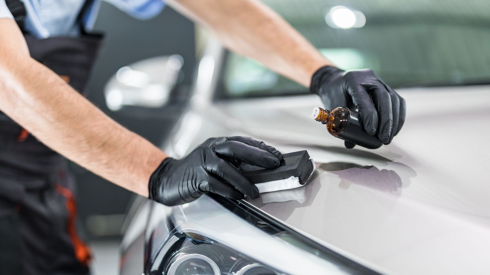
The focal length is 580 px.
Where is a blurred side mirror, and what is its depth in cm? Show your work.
Pixel: (144, 82)
Edge pixels: (106, 100), (183, 63)
Size in pixels = √((183 − 106)² + (100 − 63)²) = 85 px
Actual size ≈ 21.4 cm
Distance = focal length × actual size ÷ size in pixels = 580 × 21.4 ÷ 85 = 146.0 cm
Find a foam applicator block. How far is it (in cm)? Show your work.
Pixel: (283, 174)
Edge pixels: (251, 179), (314, 167)
Size in pixels = √((314 − 251)² + (179 − 167)²) = 64 px
Actual size ≈ 7.8 cm
Distance = focal length × actual size ÷ size in pixels = 580 × 7.8 ÷ 64 = 70.7 cm
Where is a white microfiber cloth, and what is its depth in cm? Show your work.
Pixel: (283, 182)
Edge pixels: (258, 191), (314, 172)
Size in pixels = √((314 − 258)² + (191 − 172)²) = 59 px
Actual size ≈ 7.0 cm
Distance = focal length × actual size ÷ size in pixels = 580 × 7.0 ÷ 59 = 68.8 cm
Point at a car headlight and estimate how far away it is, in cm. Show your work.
Pixel: (233, 244)
Edge pixels: (147, 230), (374, 271)
Size in pixels = √((374 − 147)² + (271 − 230)²) = 231 px
Actual size ≈ 26.9 cm
Distance = focal length × actual size ÷ size in pixels = 580 × 26.9 ÷ 231 = 67.5 cm
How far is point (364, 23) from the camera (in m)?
1.164
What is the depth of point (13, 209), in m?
1.019
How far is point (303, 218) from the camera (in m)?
0.647
